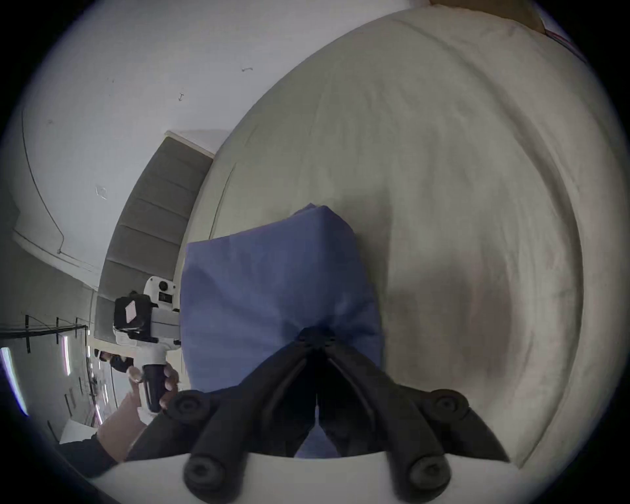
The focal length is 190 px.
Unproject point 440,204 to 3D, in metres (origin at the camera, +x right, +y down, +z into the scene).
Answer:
(0.072, -0.027, 0.089)

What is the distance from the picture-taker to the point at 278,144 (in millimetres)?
261

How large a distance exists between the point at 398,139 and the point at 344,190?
0.061m

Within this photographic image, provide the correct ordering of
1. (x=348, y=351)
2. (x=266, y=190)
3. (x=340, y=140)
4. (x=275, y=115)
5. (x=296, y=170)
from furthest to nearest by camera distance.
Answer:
(x=275, y=115) > (x=266, y=190) > (x=296, y=170) > (x=340, y=140) > (x=348, y=351)

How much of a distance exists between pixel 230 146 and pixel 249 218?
1.873 feet

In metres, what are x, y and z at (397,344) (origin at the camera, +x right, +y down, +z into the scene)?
(0.044, 0.049, 0.086)

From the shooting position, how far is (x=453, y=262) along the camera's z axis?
78mm

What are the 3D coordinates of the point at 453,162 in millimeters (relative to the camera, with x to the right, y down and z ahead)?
(87, -57, 87)

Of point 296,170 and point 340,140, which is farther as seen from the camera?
point 296,170

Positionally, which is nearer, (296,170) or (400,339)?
(400,339)

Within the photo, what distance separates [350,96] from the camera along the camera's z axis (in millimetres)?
180

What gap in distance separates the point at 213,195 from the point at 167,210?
474 millimetres

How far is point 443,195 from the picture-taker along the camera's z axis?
89 mm

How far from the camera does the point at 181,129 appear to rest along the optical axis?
76.8 centimetres

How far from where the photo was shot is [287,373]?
0.215 ft

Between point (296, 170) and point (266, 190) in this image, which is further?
point (266, 190)

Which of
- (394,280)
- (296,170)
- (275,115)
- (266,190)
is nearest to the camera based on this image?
(394,280)

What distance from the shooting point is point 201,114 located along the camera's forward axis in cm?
72.1

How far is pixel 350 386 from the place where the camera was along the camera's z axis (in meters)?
0.060

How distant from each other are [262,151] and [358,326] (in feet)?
1.066

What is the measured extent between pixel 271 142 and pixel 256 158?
0.045 metres

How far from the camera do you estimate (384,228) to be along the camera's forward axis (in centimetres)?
11.1
